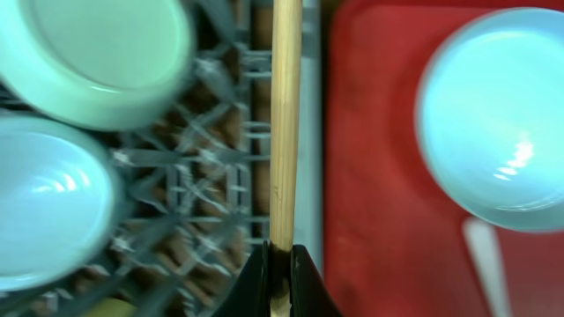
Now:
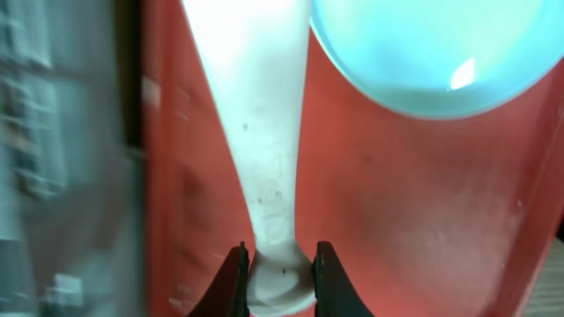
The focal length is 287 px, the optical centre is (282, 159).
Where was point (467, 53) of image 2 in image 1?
[548, 177]
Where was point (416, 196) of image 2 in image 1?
[532, 292]
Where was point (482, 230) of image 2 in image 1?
out of view
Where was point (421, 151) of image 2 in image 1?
[527, 253]
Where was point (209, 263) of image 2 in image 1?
out of view
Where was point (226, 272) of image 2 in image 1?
on the gripper
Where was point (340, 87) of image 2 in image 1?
[454, 209]
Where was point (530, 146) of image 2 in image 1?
out of view
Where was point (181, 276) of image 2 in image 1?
out of view
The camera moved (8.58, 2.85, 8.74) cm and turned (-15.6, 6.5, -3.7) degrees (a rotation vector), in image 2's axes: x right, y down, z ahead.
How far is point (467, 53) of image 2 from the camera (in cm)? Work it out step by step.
In image 1: (548, 177)
Lens distortion: small
Corrected for the turn = (548, 177) rotated by (15.6, -6.5, 3.7) degrees = (497, 115)
Shift in y = 115 - 53 = 62 px
Pixels from centre = 115 - 159 = -44 px
Depth = (focal length · move down - pixels from centre · move ahead) / shift = (287 · 2.85 - (-44) · 8.74) / 62 = (817.95 - (-384.56)) / 62 = 1202.51 / 62 = 19.4 cm
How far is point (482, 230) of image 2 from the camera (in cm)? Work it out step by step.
In image 1: out of view, so can't triangulate
Depth ≈ 22.7 cm
